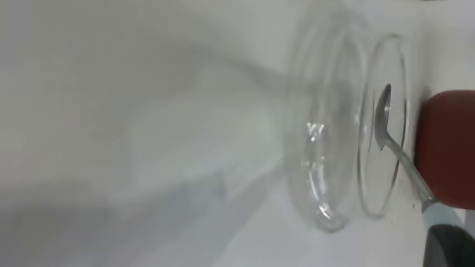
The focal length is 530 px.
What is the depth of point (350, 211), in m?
0.257
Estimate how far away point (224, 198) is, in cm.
14.5
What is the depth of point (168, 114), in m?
0.119
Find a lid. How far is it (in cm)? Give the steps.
Position in the image: (342, 65)
Edges: (336, 230), (355, 14)
Size in pixels = √((355 - 336)² + (230 - 14)²) = 217 px
Actual size ≈ 9.8 cm
Depth = focal length · actual size / size in pixels = 530 · 9.8 / 217 = 23.9 cm
